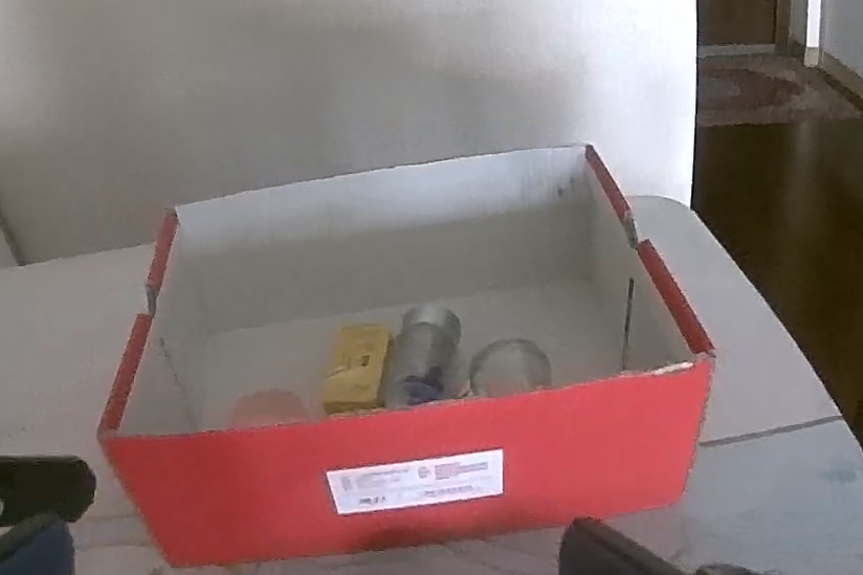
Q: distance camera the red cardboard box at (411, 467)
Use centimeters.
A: About 35.1 centimeters from the camera.
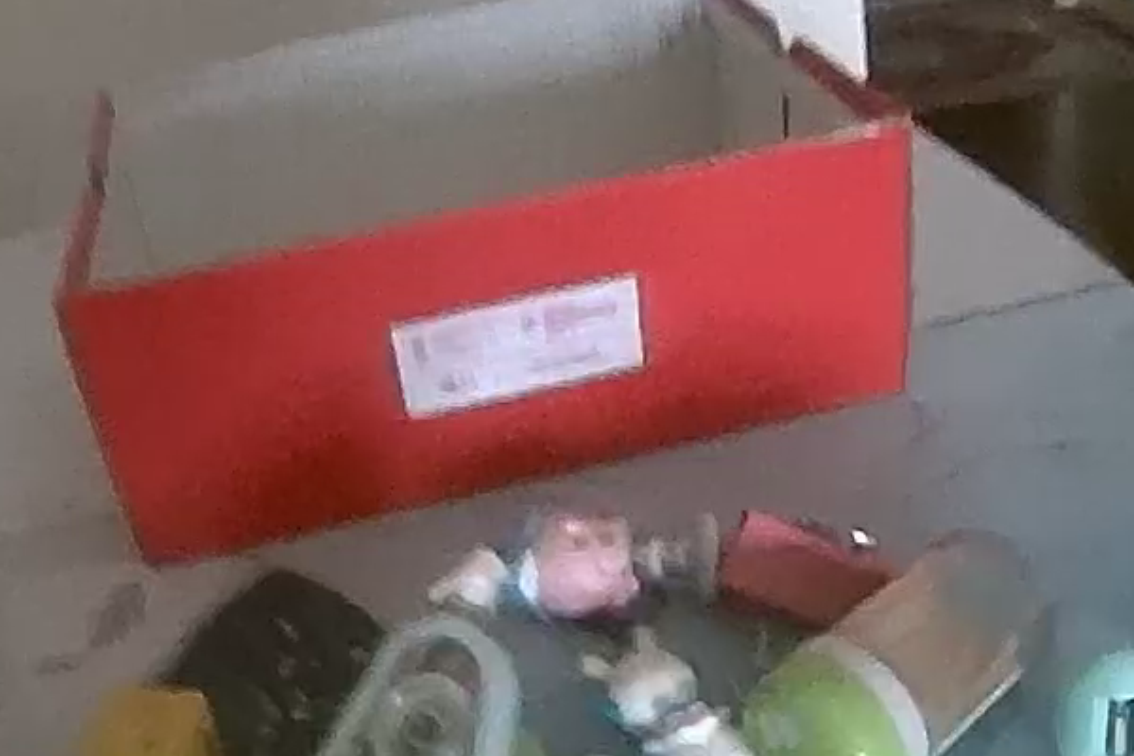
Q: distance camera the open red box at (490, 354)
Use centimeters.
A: About 45.8 centimeters from the camera.
